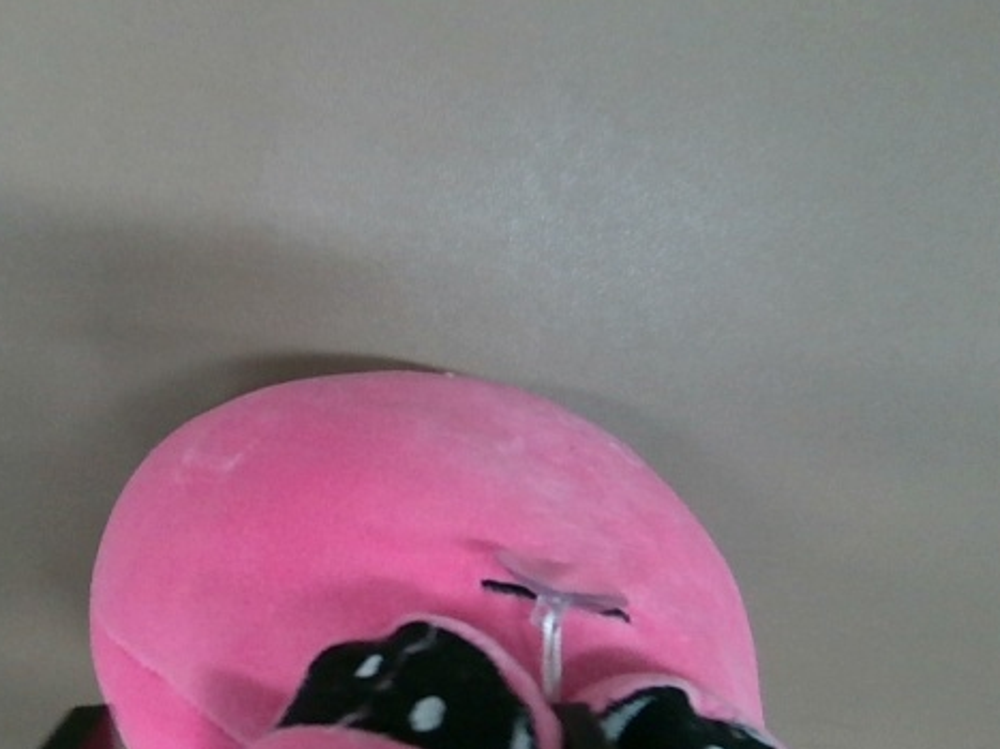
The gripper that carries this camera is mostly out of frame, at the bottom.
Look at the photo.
Operator: Does the extended centerline of the gripper come within 1.1cm of the toy at (x=365, y=572)?
Robot: Nope
Operator: Is the toy at (x=365, y=572) still farther away than 1.7cm along the line the tool tip is pointing?
Robot: Yep
